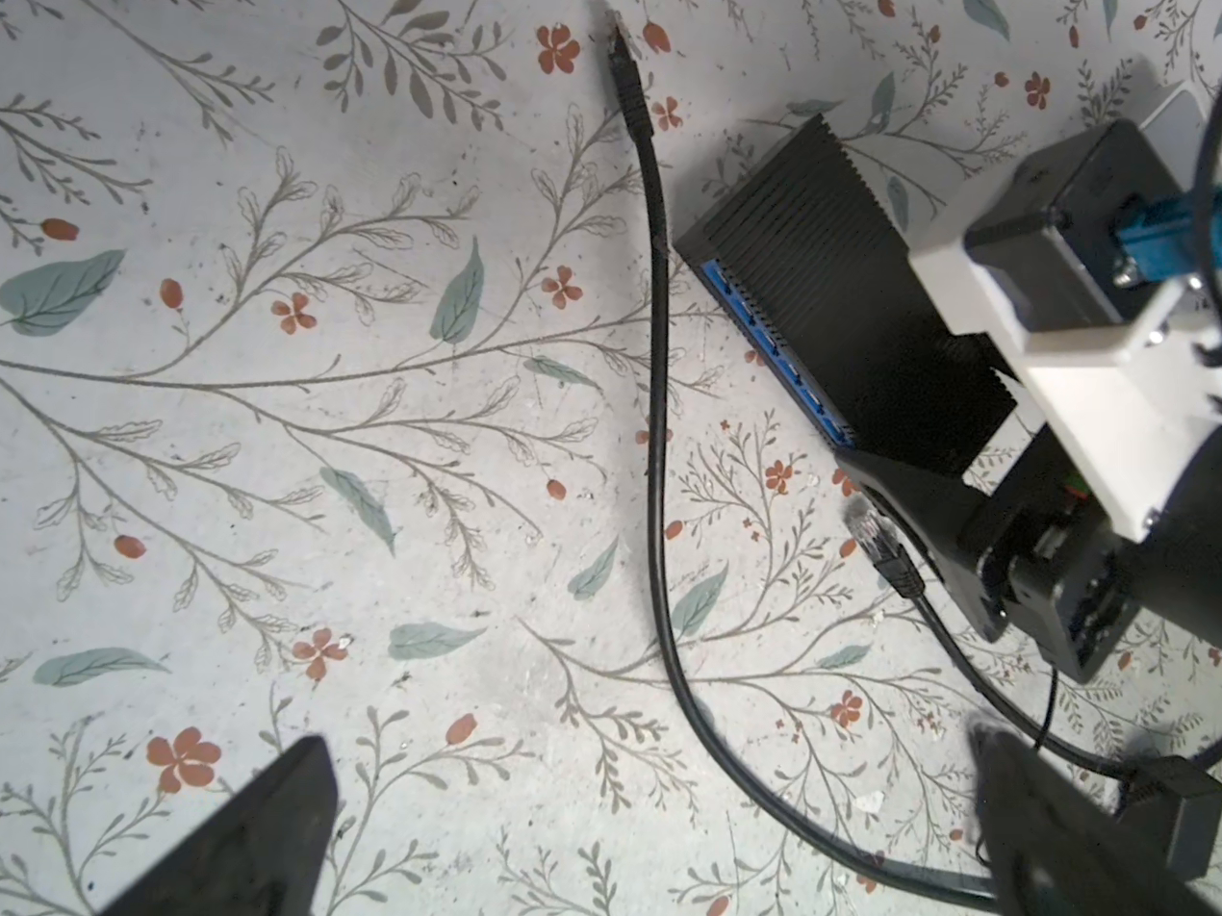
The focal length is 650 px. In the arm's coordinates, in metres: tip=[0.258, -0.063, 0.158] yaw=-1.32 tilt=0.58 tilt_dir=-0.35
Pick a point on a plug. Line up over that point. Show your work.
Plug: pixel (868, 525)
Where the gripper would land: (504, 558)
Gap right in the image ≈ 0.153 m
Gap up in the image ≈ 0.002 m
Image right, in the arm's axes = (cos(yaw), sin(yaw)) = (cos(-1.32), sin(-1.32)) = (0.248, -0.969)
Image up, in the arm's axes = (-sin(yaw), cos(yaw)) = (0.969, 0.248)
Move = gap right × image right + gap up × image up = 0.153 × (0.248, -0.969) + 0.002 × (0.969, 0.248) = (0.040, -0.148) m
Target = tip + move = (0.258, -0.063) + (0.040, -0.148) = (0.298, -0.211) m
Distance to move = √(0.040² + (-0.148)²) = 0.153 m
Lined up before moving (within 0.02 m)? 0.153 ≥ 0.02, so no
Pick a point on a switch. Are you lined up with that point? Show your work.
Switch: pixel (820, 275)
Where the gripper would land: (504, 558)
Gap right in the image ≈ 0.112 m
Gap up in the image ≈ 0.096 m
Image right, in the arm's axes = (cos(yaw), sin(yaw)) = (cos(-1.32), sin(-1.32)) = (0.248, -0.969)
Image up, in the arm's axes = (-sin(yaw), cos(yaw)) = (0.969, 0.248)
Move = gap right × image right + gap up × image up = 0.112 × (0.248, -0.969) + 0.096 × (0.969, 0.248) = (0.121, -0.085) m
Target = tip + move = (0.258, -0.063) + (0.121, -0.085) = (0.379, -0.148) m
Distance to move = √(0.121² + (-0.085)²) = 0.148 m
Lined up (within 0.02 m)? 0.148 ≥ 0.02, so no
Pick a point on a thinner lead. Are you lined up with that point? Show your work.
Thinner lead: pixel (959, 655)
Where the gripper would land: (504, 558)
Gap right in the image ≈ 0.206 m
Gap up in the image ≈ -0.058 m
Image right, in the arm's axes = (cos(yaw), sin(yaw)) = (cos(-1.32), sin(-1.32)) = (0.248, -0.969)
Image up, in the arm's axes = (-sin(yaw), cos(yaw)) = (0.969, 0.248)
Move = gap right × image right + gap up × image up = 0.206 × (0.248, -0.969) + (-0.058) × (0.969, 0.248) = (-0.005, -0.214) m
Target = tip + move = (0.258, -0.063) + (-0.005, -0.214) = (0.253, -0.277) m
Distance to move = √((-0.005)² + (-0.214)²) = 0.214 m
Lined up (within 0.02 m)? 0.214 ≥ 0.02, so no
